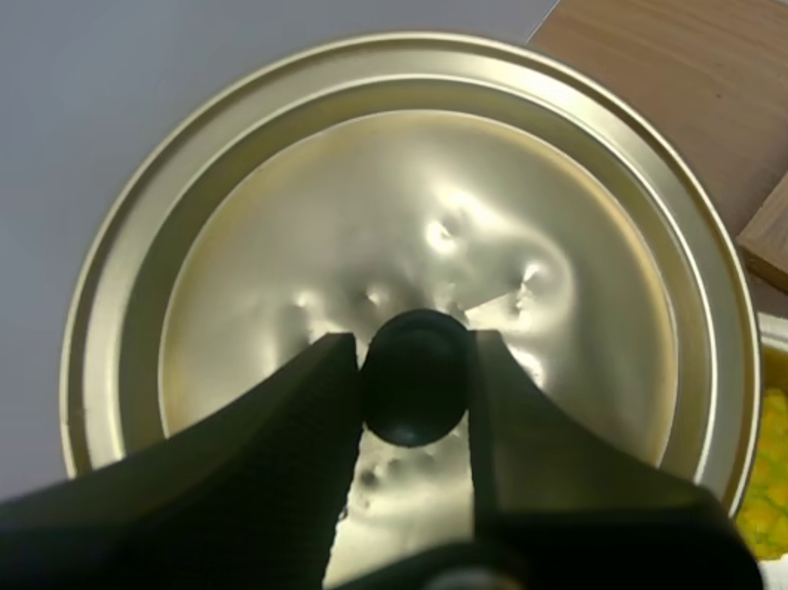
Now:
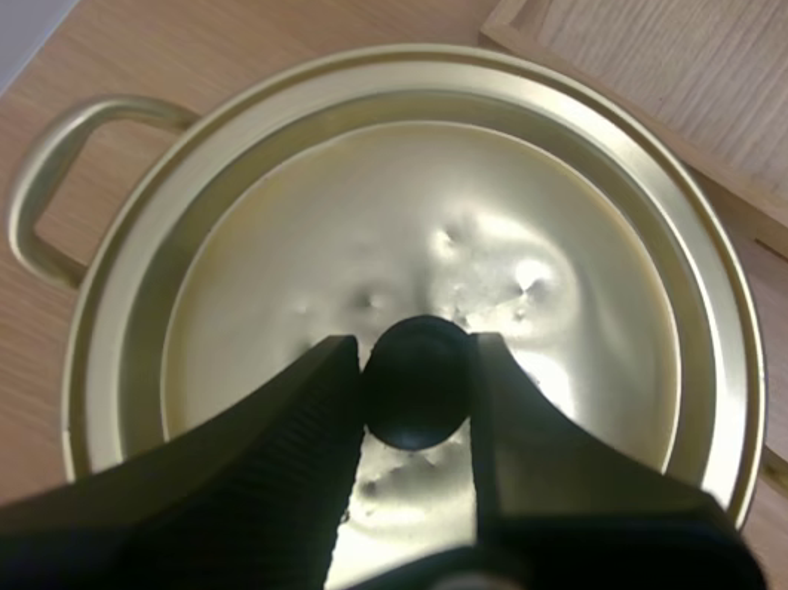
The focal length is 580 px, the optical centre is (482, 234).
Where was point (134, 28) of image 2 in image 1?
hidden
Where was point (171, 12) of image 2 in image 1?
hidden
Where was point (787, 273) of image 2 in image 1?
out of view
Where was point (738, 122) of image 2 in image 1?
out of view
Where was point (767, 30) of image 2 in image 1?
out of view
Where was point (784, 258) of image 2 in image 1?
out of view
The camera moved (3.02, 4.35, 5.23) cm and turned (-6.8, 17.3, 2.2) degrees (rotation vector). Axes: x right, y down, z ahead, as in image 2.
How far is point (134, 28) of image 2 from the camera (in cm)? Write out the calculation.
In image 1: hidden, so can't triangulate
Estimated depth ≈ 22.8 cm
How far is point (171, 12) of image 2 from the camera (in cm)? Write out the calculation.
In image 1: hidden, so can't triangulate
Estimated depth ≈ 22.9 cm
